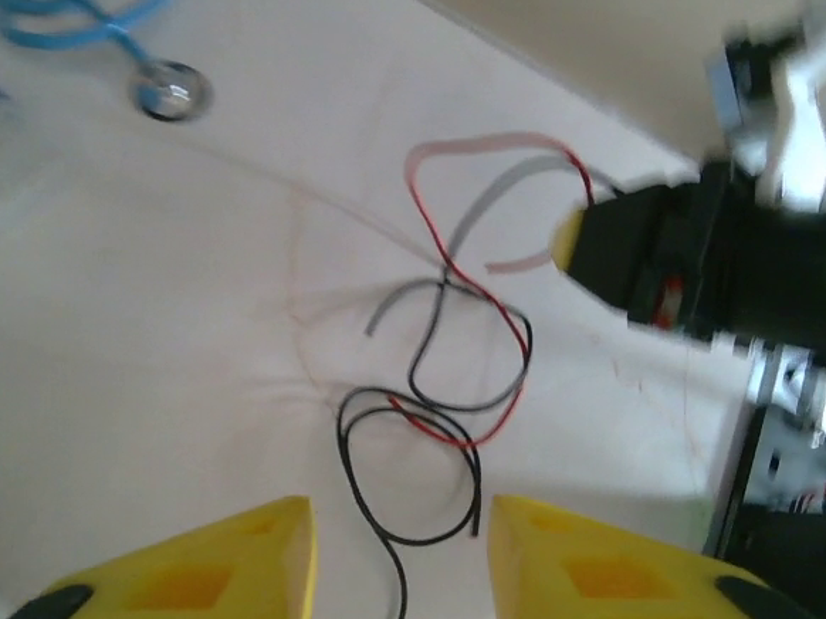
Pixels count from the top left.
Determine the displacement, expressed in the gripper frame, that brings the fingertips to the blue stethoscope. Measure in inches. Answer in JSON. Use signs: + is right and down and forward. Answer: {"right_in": -5.8, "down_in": -1.9, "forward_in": 12.3}
